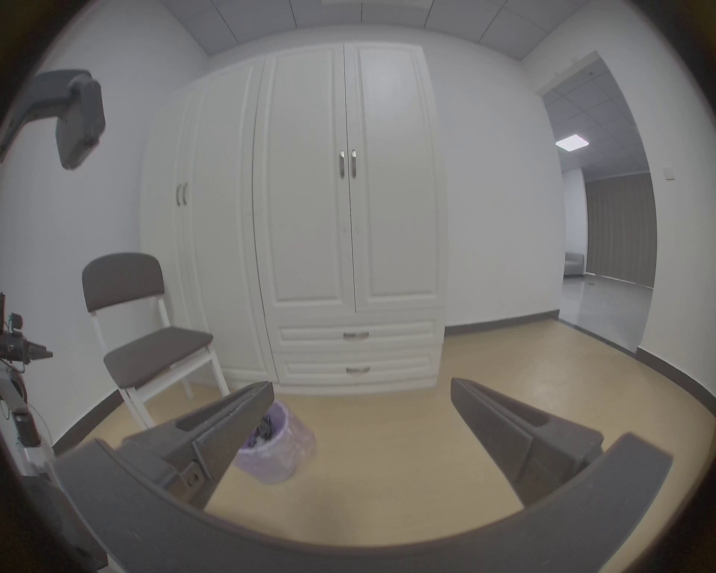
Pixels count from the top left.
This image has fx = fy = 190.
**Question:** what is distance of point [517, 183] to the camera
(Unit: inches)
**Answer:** 47.3 in

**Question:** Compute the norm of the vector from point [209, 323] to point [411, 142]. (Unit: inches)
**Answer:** 48.6 in

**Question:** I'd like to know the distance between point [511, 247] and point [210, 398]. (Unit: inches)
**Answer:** 90.3 in

